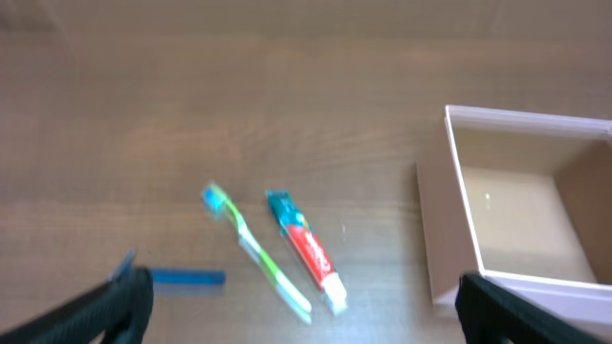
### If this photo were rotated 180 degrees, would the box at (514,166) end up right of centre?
No.

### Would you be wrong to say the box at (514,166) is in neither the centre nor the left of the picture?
No.

